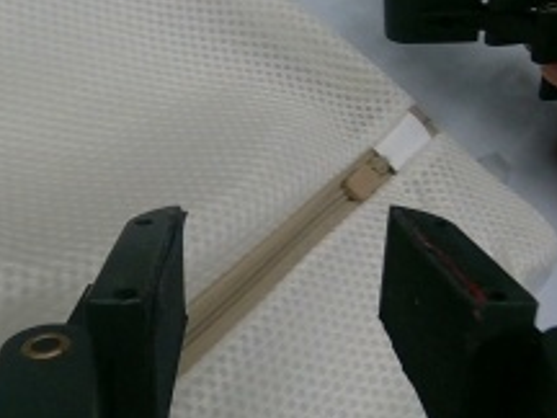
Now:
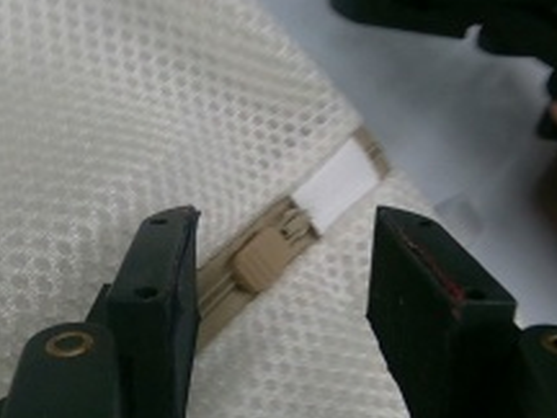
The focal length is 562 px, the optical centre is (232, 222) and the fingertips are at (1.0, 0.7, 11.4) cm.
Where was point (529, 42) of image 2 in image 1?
[515, 32]
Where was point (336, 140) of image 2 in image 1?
[399, 113]
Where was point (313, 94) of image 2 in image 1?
[381, 87]
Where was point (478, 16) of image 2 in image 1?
[481, 23]
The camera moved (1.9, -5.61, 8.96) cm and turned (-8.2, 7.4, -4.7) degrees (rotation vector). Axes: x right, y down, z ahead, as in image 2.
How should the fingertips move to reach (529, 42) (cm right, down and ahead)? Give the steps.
In image 1: (515, 32)
Lens distortion: small
Corrected for the turn = (515, 32) rotated by (8.2, -7.4, 4.7) degrees = (460, -27)
Parallax in x = 460 - 529 = -69 px
Pixels from centre = 460 - 232 = 228 px
Depth = (focal length * move right - pixels from centre * move ahead) / parallax = (562 * 1.9 - 228 * 8.96) / (-69) = (1067.8 - 2042.88) / (-69) = -975.08 / (-69) = 14.1 cm
Right of the camera = (x - centre x) * depth / focal length = (529 - 232) * 14.1 / 562 = 7.5 cm
Down from the camera = (y - centre y) * depth / focal length = (42 - 222) * 14.1 / 562 = -4.5 cm
From the fingertips = (right, down, depth) - fingertips = (7.5, -4.5, 14.1) - (1.0, 0.7, 11.4) = (6.5, -5.2, 2.7) cm
Between the fingers? no
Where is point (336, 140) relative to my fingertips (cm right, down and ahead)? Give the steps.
In image 1: (399, 113)
Lens distortion: small
Corrected for the turn = (399, 113) rotated by (8.2, -7.4, 4.7) degrees = (339, 43)
Parallax in y = 43 - 140 = -97 px
Pixels from centre = 43 - 222 = -179 px
Depth = (focal length * move down - pixels from centre * move ahead) / parallax = (562 * (-5.61) - (-179) * 8.96) / (-97) = (-3152.82 - (-1603.84)) / (-97) = -1548.98 / (-97) = 16.0 cm
Right of the camera = (x - centre x) * depth / focal length = (336 - 232) * 16.0 / 562 = 3.0 cm
Down from the camera = (y - centre y) * depth / focal length = (140 - 222) * 16.0 / 562 = -2.3 cm
From the fingertips = (right, down, depth) - fingertips = (3.0, -2.3, 16.0) - (1.0, 0.7, 11.4) = (2.0, -3.0, 4.6) cm
Between the fingers? no
